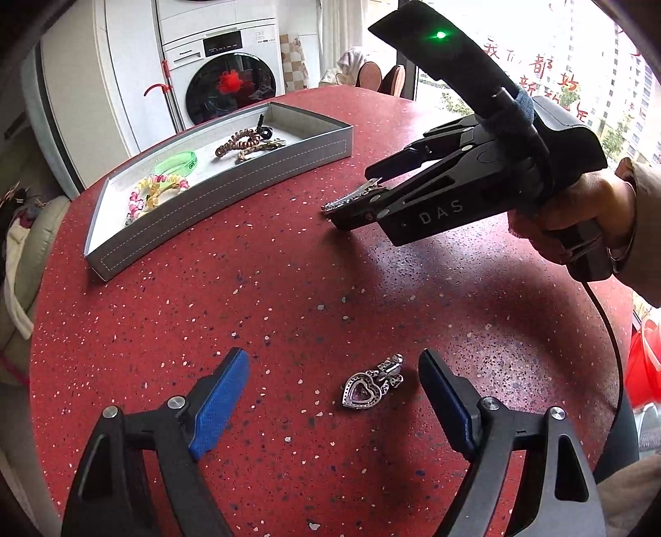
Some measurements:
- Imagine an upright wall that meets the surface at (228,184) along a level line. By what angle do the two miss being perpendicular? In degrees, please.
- 86 degrees.
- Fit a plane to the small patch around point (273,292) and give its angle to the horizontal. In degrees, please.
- 0 degrees.
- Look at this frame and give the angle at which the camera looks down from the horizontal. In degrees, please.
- 51 degrees.
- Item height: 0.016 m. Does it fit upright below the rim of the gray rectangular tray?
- Yes.
